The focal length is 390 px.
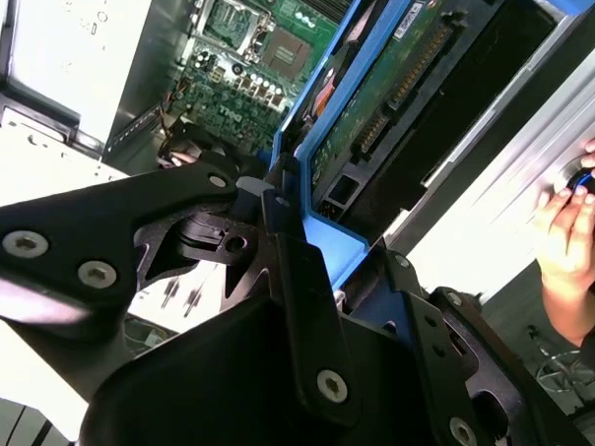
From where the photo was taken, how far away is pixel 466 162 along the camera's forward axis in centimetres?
28.5

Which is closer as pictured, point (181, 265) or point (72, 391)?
point (72, 391)

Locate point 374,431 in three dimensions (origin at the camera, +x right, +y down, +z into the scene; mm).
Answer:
(14, 37, 69)

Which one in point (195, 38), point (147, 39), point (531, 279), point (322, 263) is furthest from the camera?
point (531, 279)

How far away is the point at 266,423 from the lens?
0.203 feet

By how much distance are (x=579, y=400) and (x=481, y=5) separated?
1995mm

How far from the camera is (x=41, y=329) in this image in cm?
6.4

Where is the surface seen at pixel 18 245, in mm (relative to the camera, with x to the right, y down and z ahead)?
(-46, 4, 64)

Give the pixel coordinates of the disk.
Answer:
[375,97]

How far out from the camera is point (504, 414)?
95 mm

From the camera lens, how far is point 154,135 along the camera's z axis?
406mm

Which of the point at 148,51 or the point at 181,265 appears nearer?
the point at 181,265

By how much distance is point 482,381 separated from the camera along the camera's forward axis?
10.3cm

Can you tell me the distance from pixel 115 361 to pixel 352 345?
48mm

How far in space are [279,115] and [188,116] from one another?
0.330 ft

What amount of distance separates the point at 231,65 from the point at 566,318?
60.4 centimetres

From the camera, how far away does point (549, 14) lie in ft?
0.320

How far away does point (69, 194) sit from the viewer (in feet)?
0.259
